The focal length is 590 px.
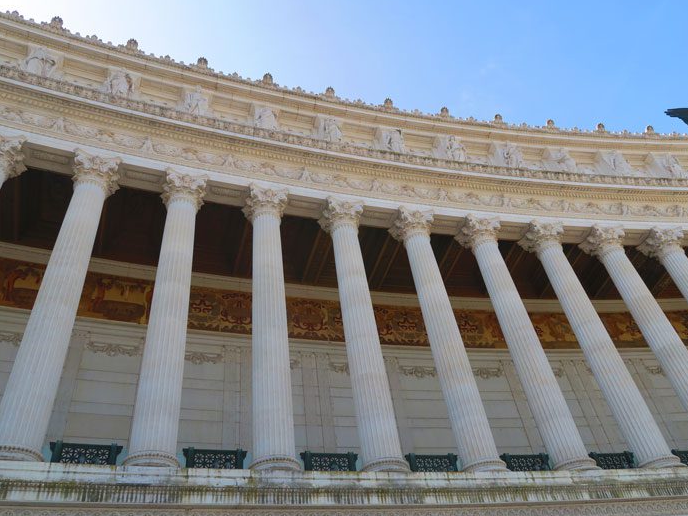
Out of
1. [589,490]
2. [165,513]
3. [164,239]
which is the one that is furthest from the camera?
[164,239]

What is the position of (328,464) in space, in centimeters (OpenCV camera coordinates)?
(-40, 532, 1524)

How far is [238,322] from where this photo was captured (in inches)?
883

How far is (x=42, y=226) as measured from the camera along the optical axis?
69.2ft

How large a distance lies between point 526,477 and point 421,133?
1453 cm

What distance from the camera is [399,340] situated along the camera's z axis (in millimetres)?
24522

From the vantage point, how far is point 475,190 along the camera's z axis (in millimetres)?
21629

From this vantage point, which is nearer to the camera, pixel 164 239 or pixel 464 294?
pixel 164 239

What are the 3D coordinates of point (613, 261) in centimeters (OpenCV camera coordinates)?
(952, 12, 2101)

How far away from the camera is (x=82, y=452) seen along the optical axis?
12.8m

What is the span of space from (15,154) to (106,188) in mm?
2470

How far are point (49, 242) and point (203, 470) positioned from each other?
43.9 ft

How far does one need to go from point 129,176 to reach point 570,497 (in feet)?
47.8

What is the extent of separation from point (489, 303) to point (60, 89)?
18830 millimetres

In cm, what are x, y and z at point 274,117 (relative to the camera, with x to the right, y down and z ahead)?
(-257, -519, 2172)

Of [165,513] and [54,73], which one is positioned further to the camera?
[54,73]

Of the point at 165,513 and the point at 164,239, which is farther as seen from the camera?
the point at 164,239

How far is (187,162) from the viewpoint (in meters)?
18.1

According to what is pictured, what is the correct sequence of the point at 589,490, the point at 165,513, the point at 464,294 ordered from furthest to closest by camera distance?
the point at 464,294 → the point at 589,490 → the point at 165,513

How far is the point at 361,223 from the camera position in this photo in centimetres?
1996

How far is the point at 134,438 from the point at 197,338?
9.63 metres

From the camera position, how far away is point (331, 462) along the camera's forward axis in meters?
15.2

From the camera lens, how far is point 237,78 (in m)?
21.6
